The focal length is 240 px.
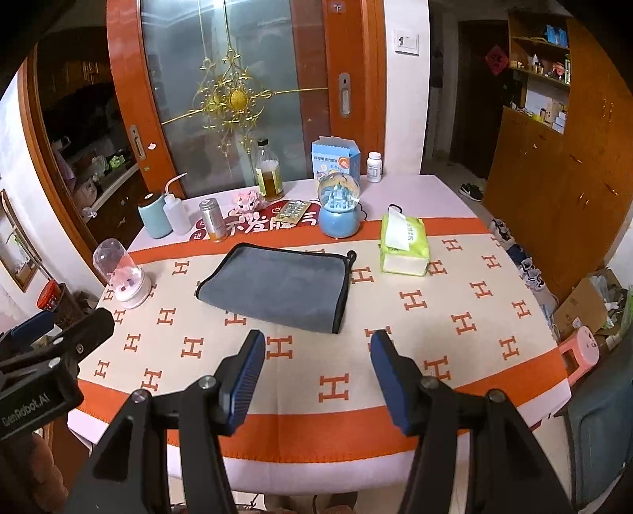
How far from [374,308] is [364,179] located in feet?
1.796

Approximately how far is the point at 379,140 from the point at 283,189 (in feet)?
1.261

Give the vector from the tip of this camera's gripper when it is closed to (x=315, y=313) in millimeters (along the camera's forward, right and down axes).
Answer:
(302, -5, 38)

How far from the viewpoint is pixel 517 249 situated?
1465 millimetres

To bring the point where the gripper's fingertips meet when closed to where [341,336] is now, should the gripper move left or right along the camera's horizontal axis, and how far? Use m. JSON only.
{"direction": "right", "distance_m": 0.040}

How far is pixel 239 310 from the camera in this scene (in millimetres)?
444

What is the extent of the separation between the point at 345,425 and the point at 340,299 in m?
0.221

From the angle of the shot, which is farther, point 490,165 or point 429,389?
point 490,165

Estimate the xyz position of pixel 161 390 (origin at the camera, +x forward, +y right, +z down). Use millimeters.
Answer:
(338, -288, 218)

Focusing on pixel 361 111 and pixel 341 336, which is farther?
pixel 361 111

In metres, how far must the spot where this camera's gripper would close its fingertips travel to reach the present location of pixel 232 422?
0.069

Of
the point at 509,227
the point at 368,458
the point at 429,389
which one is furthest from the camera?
the point at 509,227

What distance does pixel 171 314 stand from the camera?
457 mm

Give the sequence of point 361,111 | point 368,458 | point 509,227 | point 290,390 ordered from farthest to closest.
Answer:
1. point 509,227
2. point 361,111
3. point 290,390
4. point 368,458

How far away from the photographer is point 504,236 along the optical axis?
5.215ft

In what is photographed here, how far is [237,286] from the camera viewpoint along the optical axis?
1.597 ft

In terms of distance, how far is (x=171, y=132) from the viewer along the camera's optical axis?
0.659 m

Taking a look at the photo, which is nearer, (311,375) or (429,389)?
(429,389)

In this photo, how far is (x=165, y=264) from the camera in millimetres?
570

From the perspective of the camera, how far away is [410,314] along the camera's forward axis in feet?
1.399

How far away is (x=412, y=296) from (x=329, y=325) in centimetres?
17.9

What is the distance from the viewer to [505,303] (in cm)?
41.1

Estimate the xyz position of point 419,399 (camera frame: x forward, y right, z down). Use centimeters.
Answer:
(7.5, 3.8, 4.8)

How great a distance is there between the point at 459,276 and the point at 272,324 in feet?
1.357

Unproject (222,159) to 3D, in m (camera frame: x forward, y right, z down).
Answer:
(0.795, -0.360, -0.427)

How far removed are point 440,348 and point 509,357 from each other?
0.156 meters

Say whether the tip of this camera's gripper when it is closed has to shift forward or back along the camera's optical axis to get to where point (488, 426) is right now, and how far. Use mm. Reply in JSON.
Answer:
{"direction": "back", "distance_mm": 74}
